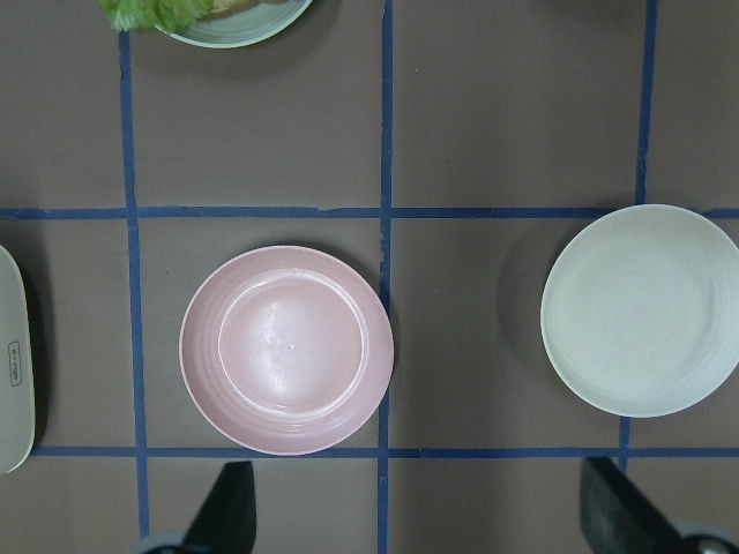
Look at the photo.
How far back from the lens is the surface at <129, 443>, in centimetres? 54.1 centimetres
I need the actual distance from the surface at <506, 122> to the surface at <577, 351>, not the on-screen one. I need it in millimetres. 231 millimetres
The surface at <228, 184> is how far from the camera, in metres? 0.513 metres
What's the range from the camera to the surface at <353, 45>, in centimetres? 49.8 centimetres
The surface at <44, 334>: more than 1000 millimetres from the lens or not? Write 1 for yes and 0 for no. 0
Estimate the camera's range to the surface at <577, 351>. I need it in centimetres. 52.2 centimetres
